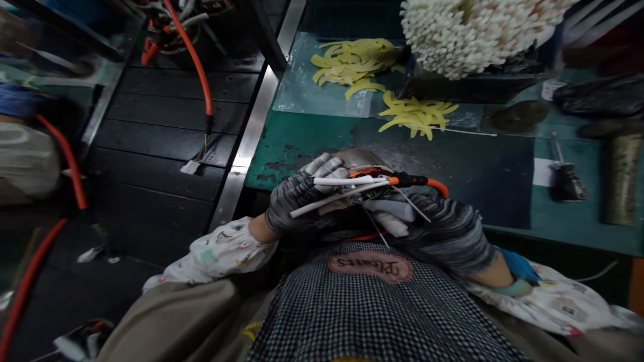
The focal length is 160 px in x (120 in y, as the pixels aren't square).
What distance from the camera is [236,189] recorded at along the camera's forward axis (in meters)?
0.338

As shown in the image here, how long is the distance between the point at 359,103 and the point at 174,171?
1.511ft

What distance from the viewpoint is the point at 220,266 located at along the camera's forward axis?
21.9 centimetres

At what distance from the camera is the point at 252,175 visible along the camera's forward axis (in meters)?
0.334

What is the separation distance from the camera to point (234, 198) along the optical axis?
33.7cm

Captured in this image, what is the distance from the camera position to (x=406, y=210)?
0.177 m

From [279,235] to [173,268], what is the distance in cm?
18.9

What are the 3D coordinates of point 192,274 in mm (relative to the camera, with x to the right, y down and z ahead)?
(-191, 185, 237)

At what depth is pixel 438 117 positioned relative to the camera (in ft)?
0.964

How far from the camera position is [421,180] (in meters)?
0.167

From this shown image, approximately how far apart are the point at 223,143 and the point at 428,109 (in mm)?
430

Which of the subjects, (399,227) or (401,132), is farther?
(401,132)

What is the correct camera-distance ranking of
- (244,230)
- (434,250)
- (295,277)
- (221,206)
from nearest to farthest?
(434,250) → (295,277) → (244,230) → (221,206)

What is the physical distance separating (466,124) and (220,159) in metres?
0.501

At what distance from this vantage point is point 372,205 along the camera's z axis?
21.2cm

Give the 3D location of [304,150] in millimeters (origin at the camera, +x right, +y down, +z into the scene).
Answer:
(-32, -85, 324)

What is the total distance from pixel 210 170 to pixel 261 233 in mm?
244

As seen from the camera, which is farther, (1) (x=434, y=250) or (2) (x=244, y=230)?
(2) (x=244, y=230)

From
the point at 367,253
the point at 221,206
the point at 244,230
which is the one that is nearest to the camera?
the point at 244,230

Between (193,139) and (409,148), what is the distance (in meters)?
0.478

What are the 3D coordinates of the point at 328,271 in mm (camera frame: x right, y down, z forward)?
(13, 170, 226)

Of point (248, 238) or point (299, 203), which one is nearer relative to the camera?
point (299, 203)

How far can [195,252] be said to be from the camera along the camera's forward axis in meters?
0.238
